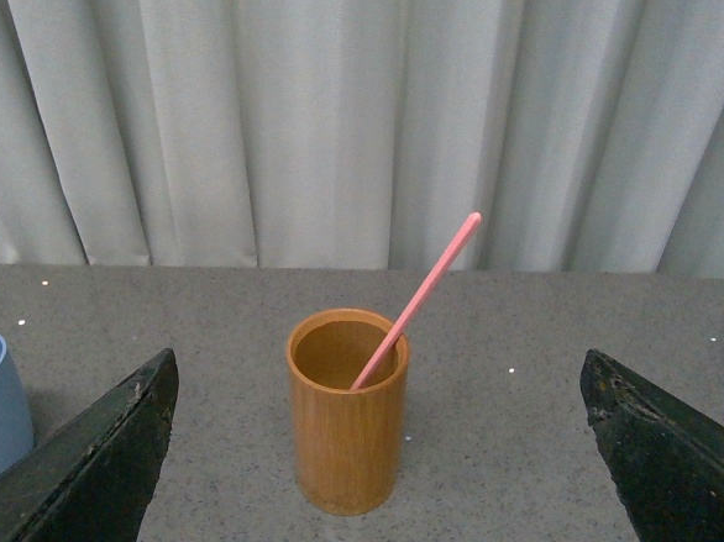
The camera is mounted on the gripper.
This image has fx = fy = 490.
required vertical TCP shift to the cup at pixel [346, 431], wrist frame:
18.2cm down
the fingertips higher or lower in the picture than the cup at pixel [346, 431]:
higher
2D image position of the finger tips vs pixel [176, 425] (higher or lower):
higher
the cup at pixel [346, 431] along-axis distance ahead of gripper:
13.4cm
